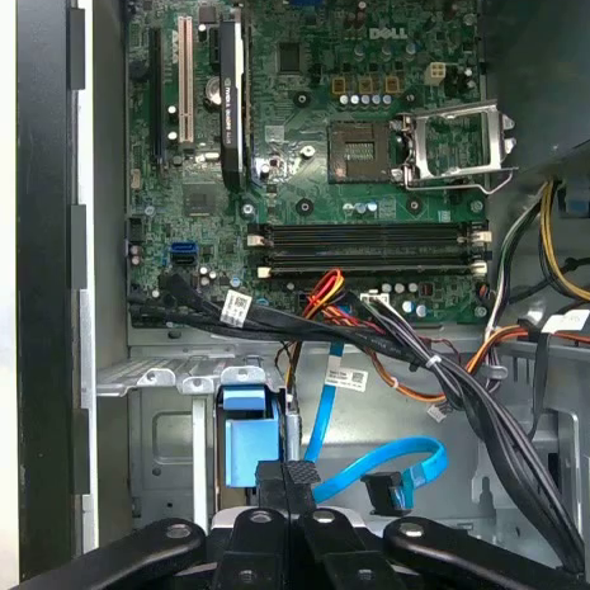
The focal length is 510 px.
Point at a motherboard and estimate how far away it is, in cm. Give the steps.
Pixel: (277, 91)
Endpoints: (128, 152), (487, 152)
Apparent span = 487 - 128 = 359 px
Real span ≈ 24.4 cm
Distance from the camera = focal length × real span / apparent span = 510 × 24.4 / 359 = 34.7 cm
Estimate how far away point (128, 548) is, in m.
0.104
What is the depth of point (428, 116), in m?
0.338
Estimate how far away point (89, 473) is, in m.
0.187
